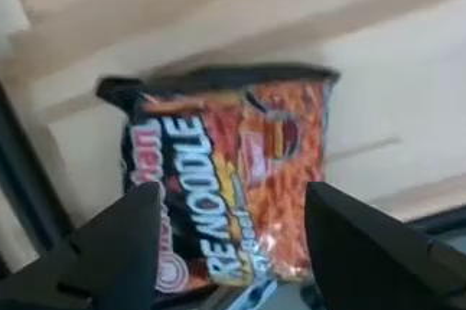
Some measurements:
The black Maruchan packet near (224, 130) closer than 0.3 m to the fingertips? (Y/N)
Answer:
Y
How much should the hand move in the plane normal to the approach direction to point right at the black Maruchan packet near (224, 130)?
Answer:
0.006 m to the right, then 0.025 m down
